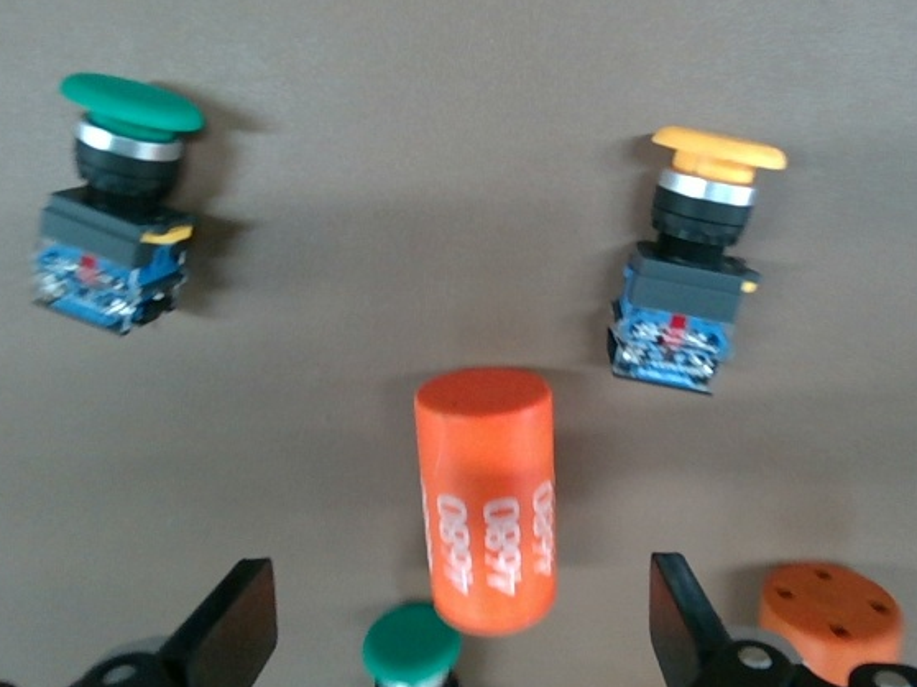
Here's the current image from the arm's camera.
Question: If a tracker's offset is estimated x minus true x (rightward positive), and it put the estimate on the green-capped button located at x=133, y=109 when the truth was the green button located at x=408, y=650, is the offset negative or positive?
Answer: Negative

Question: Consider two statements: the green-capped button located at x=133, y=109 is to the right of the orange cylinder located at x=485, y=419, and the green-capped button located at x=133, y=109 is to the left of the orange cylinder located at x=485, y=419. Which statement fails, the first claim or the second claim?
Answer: The first claim

